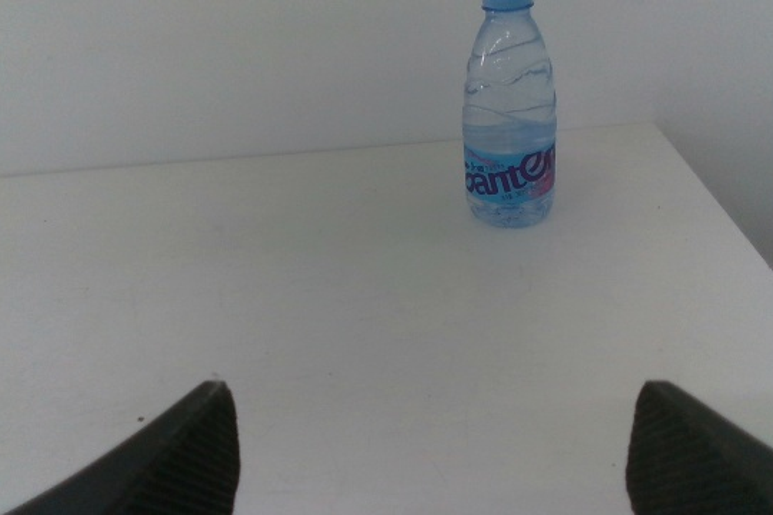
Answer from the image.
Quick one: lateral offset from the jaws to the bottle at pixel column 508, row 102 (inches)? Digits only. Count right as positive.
2.5
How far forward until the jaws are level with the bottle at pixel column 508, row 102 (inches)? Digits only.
13.1
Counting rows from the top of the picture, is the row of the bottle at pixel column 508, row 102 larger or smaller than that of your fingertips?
smaller
